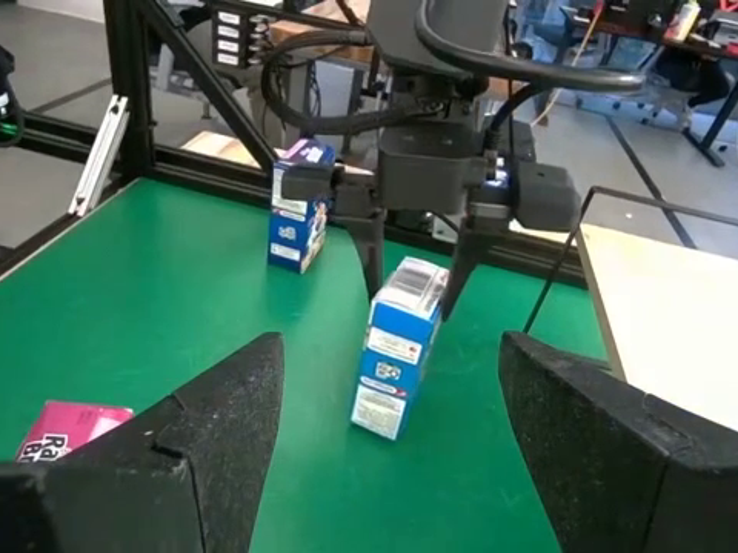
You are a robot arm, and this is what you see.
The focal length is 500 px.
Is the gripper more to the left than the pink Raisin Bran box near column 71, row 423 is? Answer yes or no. No.
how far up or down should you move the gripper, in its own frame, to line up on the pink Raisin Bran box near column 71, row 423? Down by 3.5 inches.
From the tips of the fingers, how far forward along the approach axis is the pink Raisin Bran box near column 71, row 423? 3.6 inches.
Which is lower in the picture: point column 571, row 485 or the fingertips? Point column 571, row 485.
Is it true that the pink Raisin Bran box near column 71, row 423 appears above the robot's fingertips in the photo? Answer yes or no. No.
